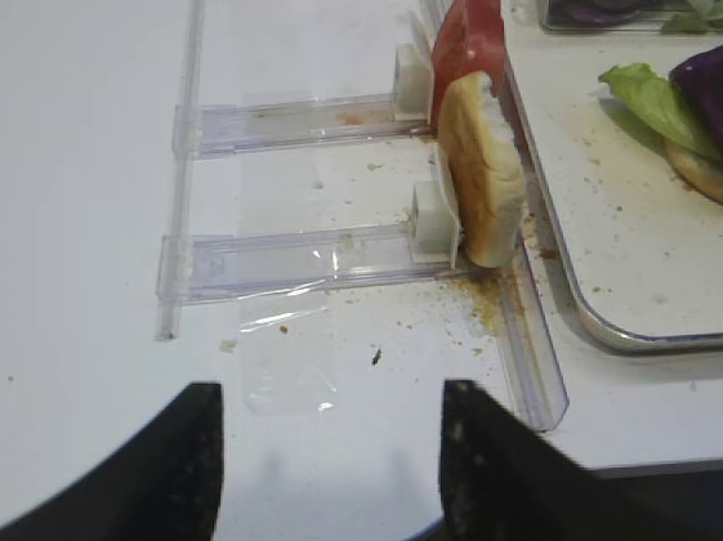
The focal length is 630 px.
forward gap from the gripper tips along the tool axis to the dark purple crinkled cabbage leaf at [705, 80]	23.8 cm
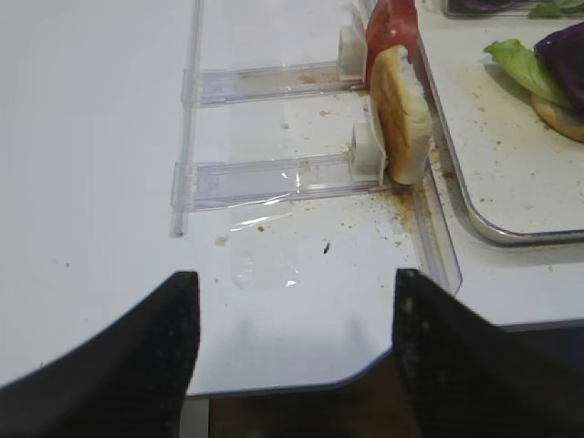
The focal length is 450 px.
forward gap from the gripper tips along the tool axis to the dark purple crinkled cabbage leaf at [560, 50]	23.8 cm
